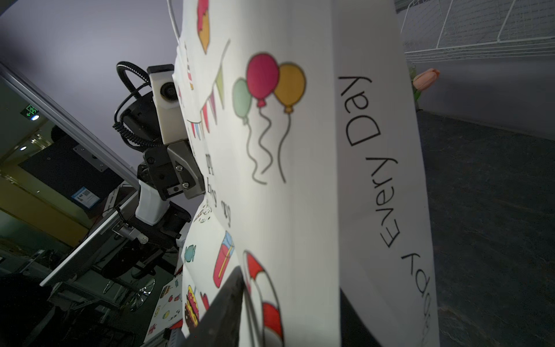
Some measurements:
<question>What depth would a depth sensor at the camera report for the surface at [464, 102]? (Unit: millimetres)</question>
<answer>599 mm</answer>
<question>The surface at [64, 42] — depth? (Unit: millimetres)</question>
<answer>531 mm</answer>
<question>Measure how far the surface at [319, 290] and the surface at [464, 102] are from each other. (Unit: millimetres)</question>
<answer>809 mm</answer>
<question>Relative to the surface at [147, 31], how far back does the surface at [118, 215] sit? (Unit: millimetres)</question>
<answer>184 mm</answer>
<question>What is the depth value of the surface at [94, 173]? (Unit: millimetres)</question>
<answer>727 mm</answer>
<question>At what distance from the camera does the surface at [319, 290] appear? (Unit: millimetres)</question>
<answer>62 mm</answer>
<question>how far between the surface at [64, 42] and the surface at [147, 31]
(Unit: millimetres)</question>
<answer>217 mm</answer>
